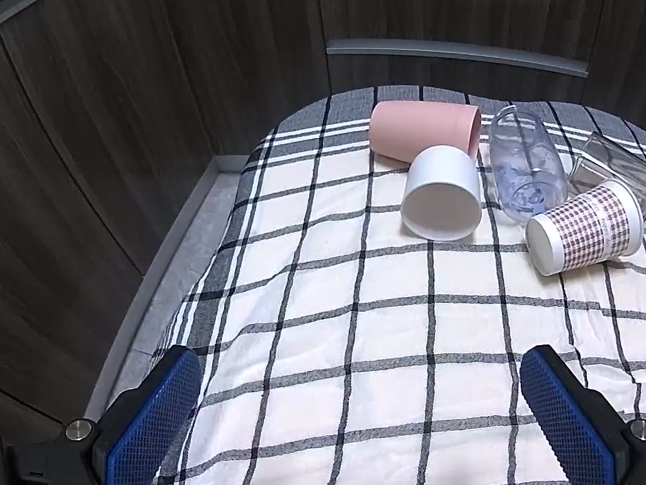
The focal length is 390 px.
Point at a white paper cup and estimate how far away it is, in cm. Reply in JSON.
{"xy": [439, 207], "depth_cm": 31.9}
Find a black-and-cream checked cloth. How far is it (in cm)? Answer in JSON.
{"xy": [362, 468], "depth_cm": 22.6}
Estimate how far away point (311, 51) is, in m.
0.81
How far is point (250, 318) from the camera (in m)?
0.30
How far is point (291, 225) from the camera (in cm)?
37.0
